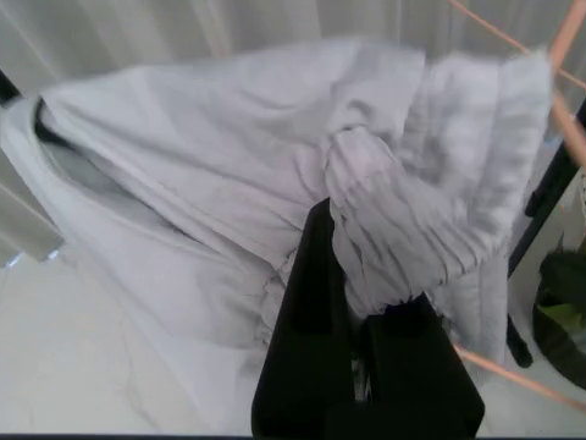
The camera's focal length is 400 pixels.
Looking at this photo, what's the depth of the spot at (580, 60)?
1.23 metres
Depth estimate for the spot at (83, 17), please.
0.95 metres
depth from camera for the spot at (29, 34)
0.92 metres
